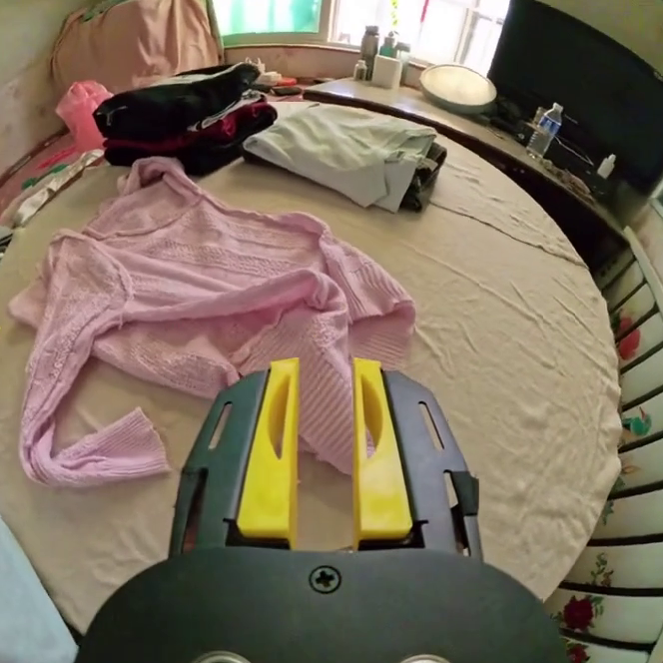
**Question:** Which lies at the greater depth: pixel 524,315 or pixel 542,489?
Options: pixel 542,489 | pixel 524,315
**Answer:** pixel 524,315

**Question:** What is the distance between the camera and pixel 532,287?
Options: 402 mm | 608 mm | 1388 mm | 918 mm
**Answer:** 402 mm

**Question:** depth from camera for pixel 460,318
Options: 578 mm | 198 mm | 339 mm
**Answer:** 339 mm

